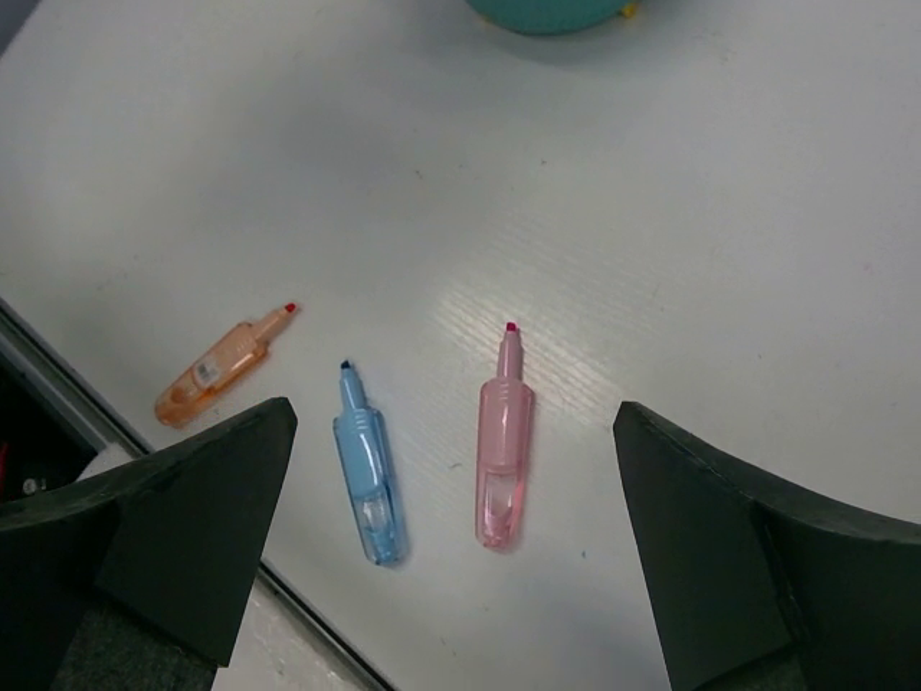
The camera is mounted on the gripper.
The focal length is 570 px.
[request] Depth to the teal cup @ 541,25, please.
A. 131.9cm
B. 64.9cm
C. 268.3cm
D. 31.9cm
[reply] D. 31.9cm
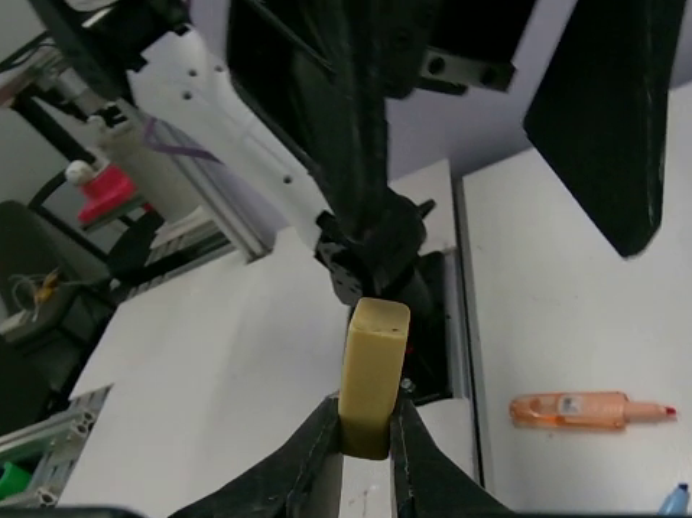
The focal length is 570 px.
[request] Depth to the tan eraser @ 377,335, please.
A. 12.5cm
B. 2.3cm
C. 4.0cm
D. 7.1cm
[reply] A. 12.5cm
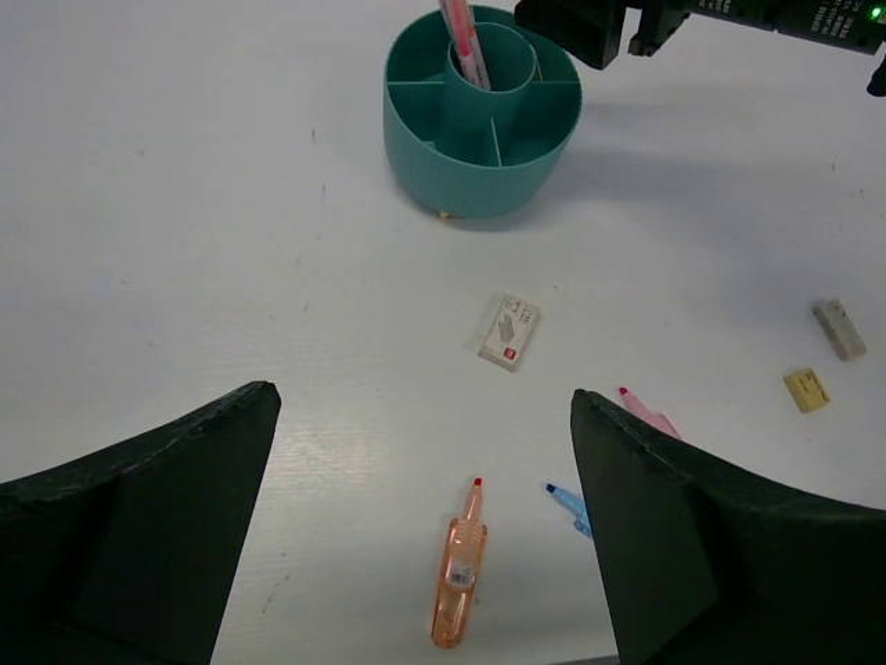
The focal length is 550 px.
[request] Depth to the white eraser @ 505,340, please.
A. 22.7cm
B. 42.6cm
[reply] B. 42.6cm
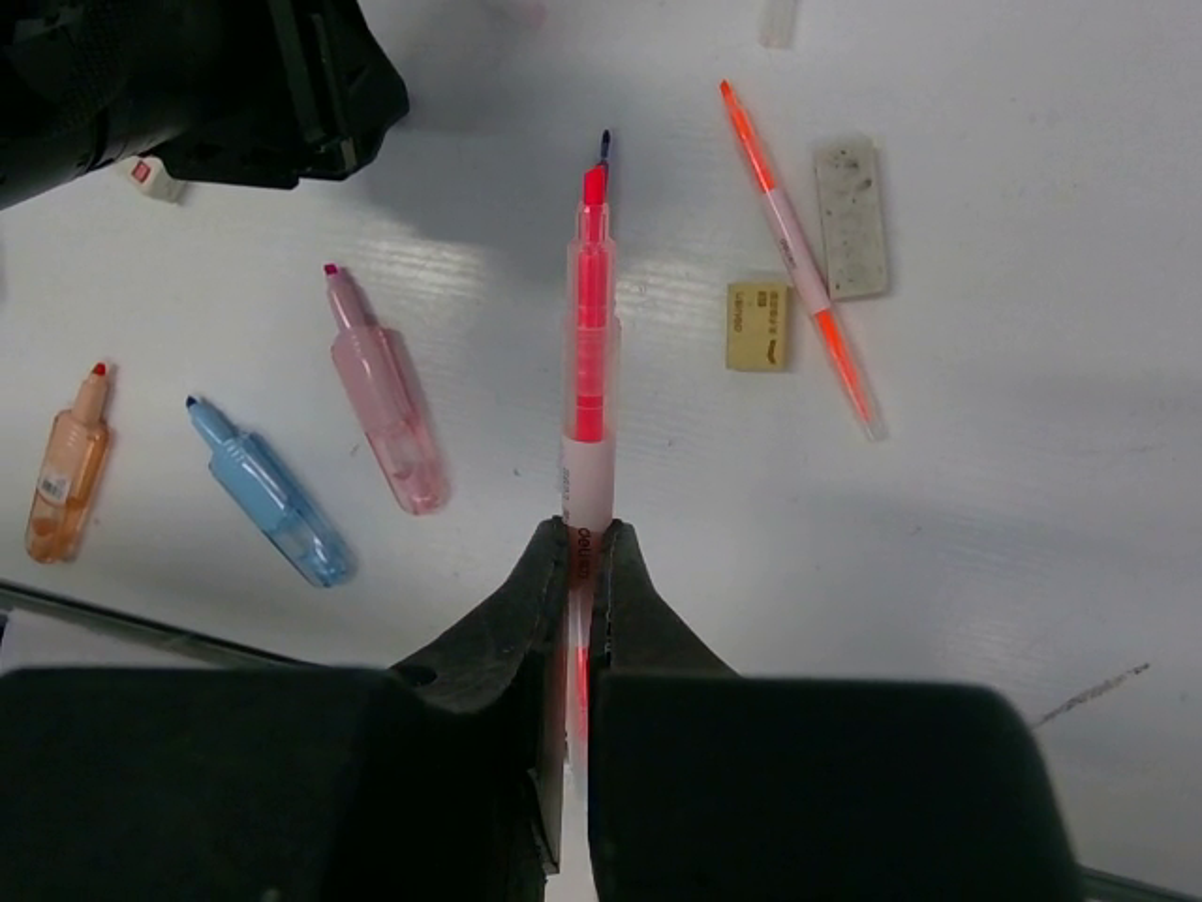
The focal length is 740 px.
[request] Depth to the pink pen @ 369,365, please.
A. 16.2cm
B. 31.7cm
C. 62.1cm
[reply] B. 31.7cm
